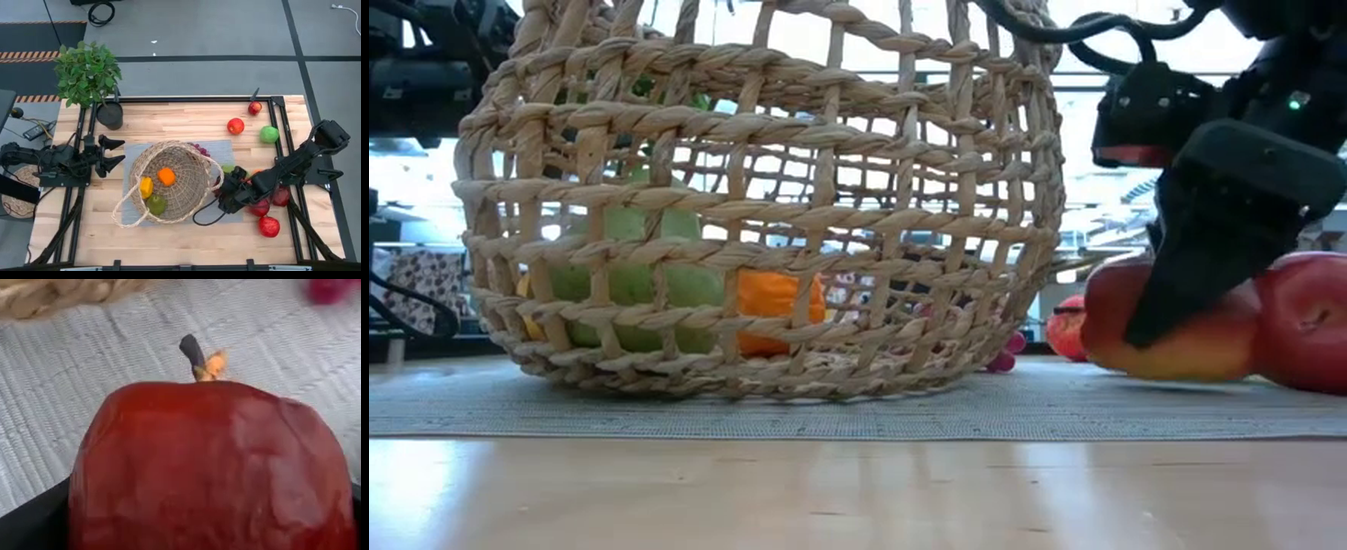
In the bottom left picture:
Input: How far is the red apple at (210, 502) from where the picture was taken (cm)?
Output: 6.8 centimetres.
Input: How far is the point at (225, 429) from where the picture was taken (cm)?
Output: 7.3 centimetres.
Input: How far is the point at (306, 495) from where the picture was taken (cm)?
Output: 7.2 centimetres.
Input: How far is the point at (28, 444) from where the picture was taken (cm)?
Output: 13.7 centimetres.
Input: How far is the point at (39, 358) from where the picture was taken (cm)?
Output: 14.7 centimetres.
